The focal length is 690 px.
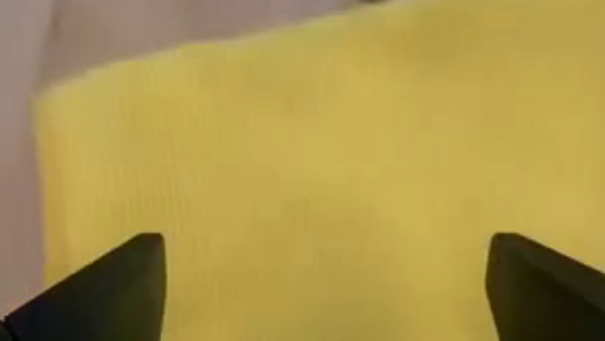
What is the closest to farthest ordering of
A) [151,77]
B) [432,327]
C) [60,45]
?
[432,327]
[151,77]
[60,45]

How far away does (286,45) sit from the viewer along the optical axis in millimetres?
187

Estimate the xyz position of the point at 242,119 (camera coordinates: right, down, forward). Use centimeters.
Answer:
(-1.5, -1.3, 17.5)

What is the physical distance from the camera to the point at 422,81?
0.178 m

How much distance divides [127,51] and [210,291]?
88 millimetres

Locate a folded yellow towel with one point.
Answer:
[451, 181]

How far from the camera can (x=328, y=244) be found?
157 millimetres

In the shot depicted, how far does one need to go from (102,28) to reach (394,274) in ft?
0.398

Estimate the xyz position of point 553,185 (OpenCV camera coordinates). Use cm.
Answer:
(5.8, 0.3, 16.2)

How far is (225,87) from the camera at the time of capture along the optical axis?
18.1cm

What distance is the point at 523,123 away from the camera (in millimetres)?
171

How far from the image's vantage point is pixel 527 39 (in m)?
0.183

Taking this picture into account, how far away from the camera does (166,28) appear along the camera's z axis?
0.210 metres

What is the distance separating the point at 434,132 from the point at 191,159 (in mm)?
60

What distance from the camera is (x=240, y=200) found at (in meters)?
0.164

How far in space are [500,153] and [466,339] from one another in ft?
0.152

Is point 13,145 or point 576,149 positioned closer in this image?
point 576,149
